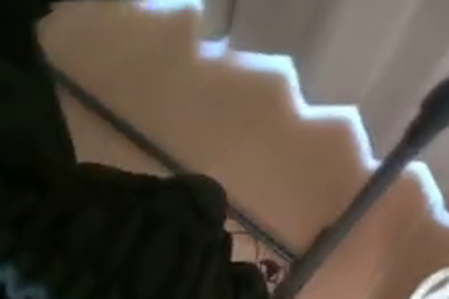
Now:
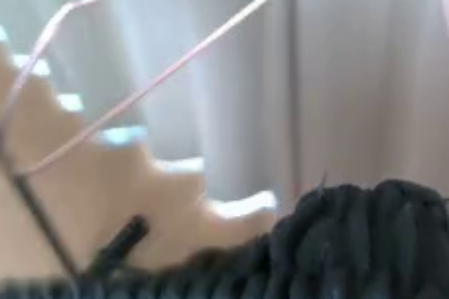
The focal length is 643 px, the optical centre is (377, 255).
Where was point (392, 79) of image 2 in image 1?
out of view
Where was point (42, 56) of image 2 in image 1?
out of view
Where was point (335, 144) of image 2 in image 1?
out of view
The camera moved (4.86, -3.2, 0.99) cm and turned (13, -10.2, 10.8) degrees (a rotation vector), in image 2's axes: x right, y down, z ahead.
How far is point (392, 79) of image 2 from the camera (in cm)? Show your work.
Match in image 1: out of view, so can't triangulate
Estimated depth ≈ 99.0 cm
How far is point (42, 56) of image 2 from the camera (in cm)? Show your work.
Match in image 1: out of view, so can't triangulate
Estimated depth ≈ 158.0 cm
